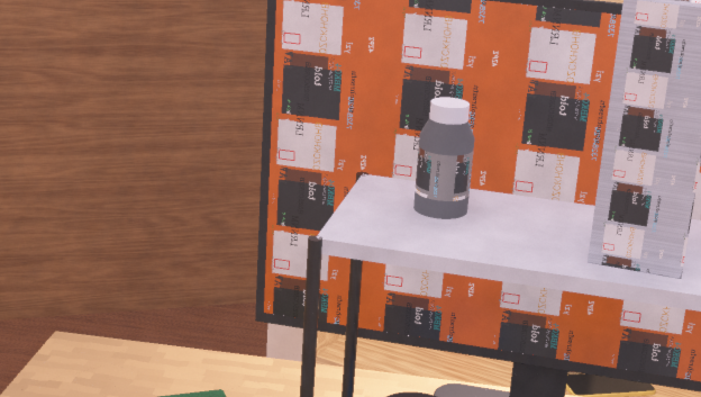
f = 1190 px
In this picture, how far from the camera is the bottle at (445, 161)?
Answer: 91.4 centimetres.
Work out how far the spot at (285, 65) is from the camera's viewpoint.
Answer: 113.9 centimetres.
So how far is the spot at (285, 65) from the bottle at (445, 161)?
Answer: 28.0 centimetres.
